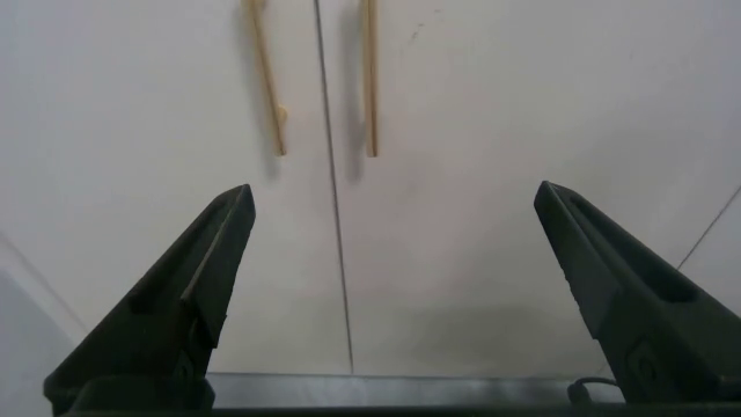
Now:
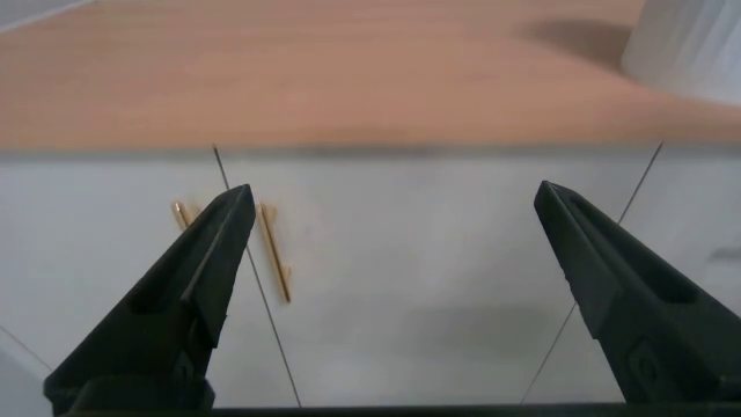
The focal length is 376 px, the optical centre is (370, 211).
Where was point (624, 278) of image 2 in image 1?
on the gripper
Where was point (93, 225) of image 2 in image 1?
out of view
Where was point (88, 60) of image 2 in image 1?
out of view
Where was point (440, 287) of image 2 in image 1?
[584, 141]
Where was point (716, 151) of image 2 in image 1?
out of view
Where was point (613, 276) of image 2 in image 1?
on the gripper
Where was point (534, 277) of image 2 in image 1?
[719, 122]
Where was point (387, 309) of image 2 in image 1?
[500, 184]
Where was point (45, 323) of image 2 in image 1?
[26, 209]
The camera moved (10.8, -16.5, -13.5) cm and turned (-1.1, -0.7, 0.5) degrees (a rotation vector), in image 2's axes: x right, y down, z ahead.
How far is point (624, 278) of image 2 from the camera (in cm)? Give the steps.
In image 1: it moves with the camera, so can't triangulate
Depth by eye ≈ 8.4 cm
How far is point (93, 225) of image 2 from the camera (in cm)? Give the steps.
In image 1: out of view, so can't triangulate
Depth by eye ≈ 38.6 cm
